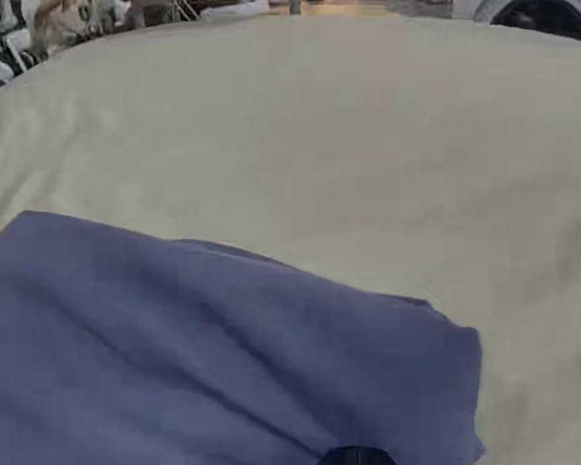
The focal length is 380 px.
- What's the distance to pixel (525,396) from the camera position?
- It's about 119 millimeters away.
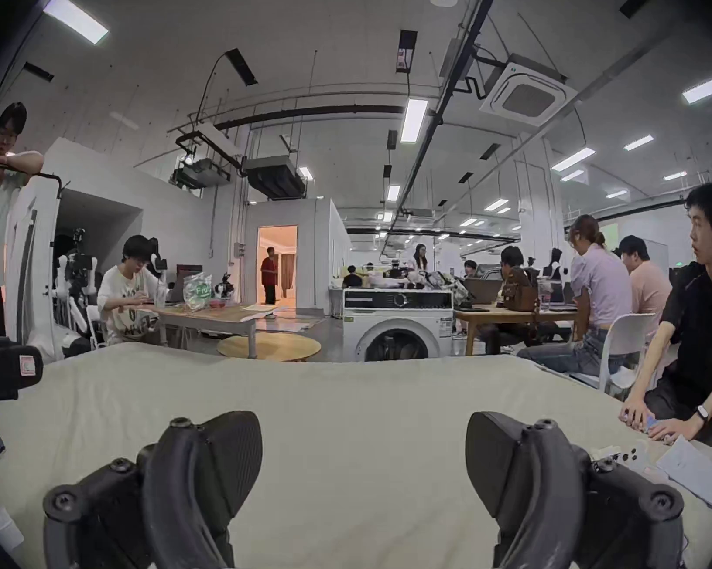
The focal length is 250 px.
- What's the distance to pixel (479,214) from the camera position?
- It's about 7354 millimeters away.
